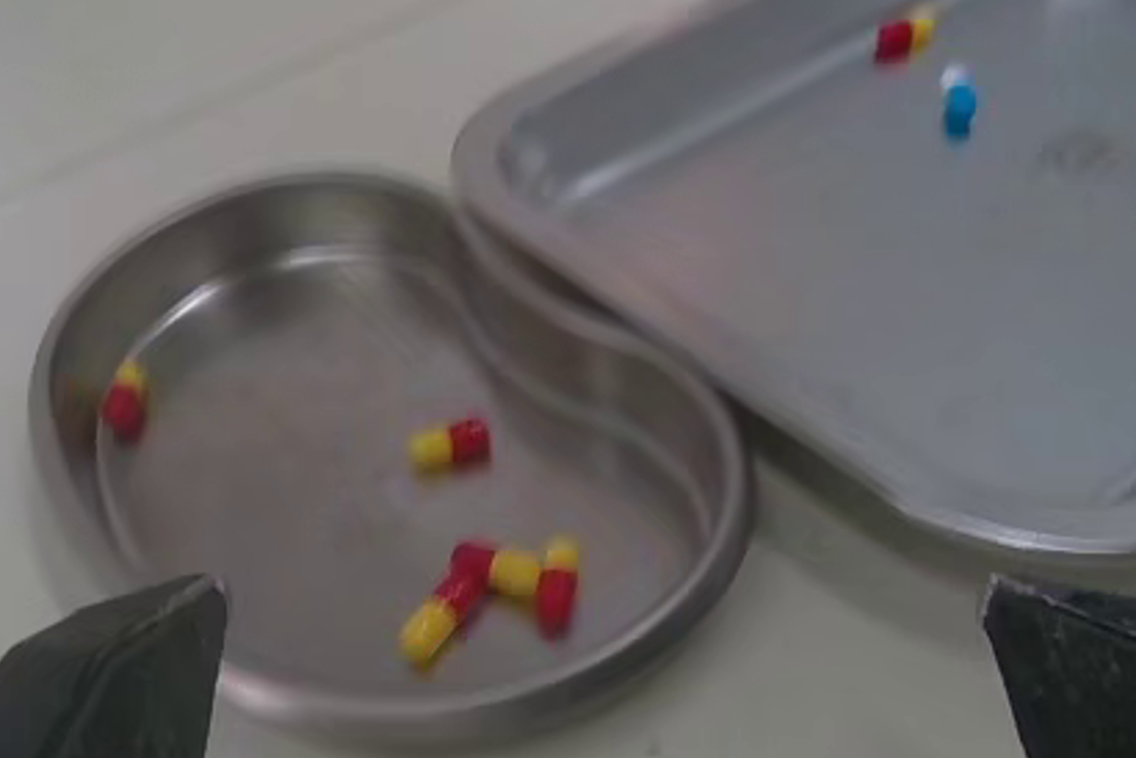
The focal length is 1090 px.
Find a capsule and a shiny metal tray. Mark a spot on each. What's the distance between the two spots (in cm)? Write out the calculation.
Capsule: at (465, 444), depth ≈ 24.3 cm
Shiny metal tray: at (310, 319), depth ≈ 28.6 cm
Difference in the image plane ≈ 5.6 cm
Depth difference = 28.6 - 24.3 = 4.3 cm
Total distance = √(difference in the image plane² + depth difference²) = √(5.6² + 4.3²) = 7.1 cm
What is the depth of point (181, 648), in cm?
8.9
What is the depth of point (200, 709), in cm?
9.4
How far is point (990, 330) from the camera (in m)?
0.25
